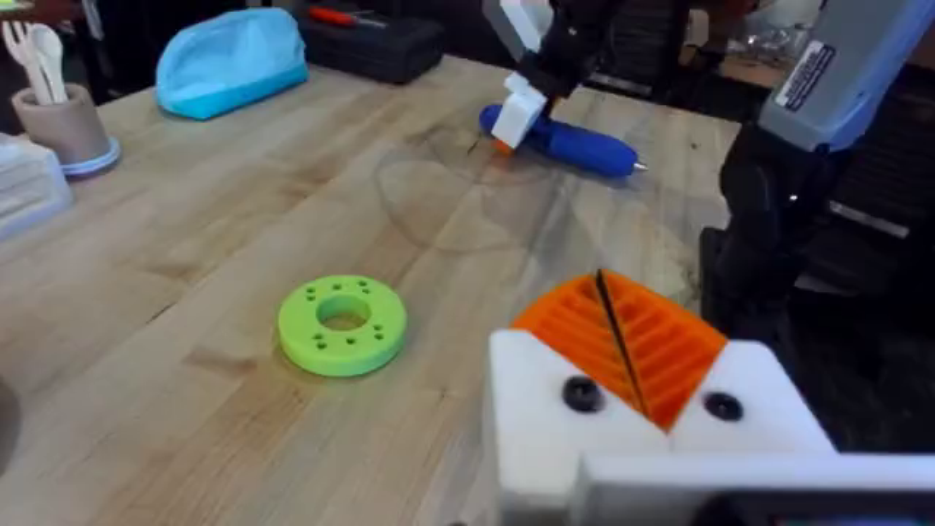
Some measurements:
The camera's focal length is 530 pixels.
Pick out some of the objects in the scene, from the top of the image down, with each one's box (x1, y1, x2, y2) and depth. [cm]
light blue pouch: [156, 7, 308, 120], 64.9 cm
black case: [297, 12, 444, 85], 76.6 cm
white fork: [1, 22, 53, 105], 47.7 cm
white spoon: [28, 23, 67, 104], 48.7 cm
brown cup: [12, 83, 110, 165], 48.3 cm
white plastic container: [0, 134, 72, 240], 44.0 cm
green plastic ring: [278, 275, 408, 377], 35.3 cm

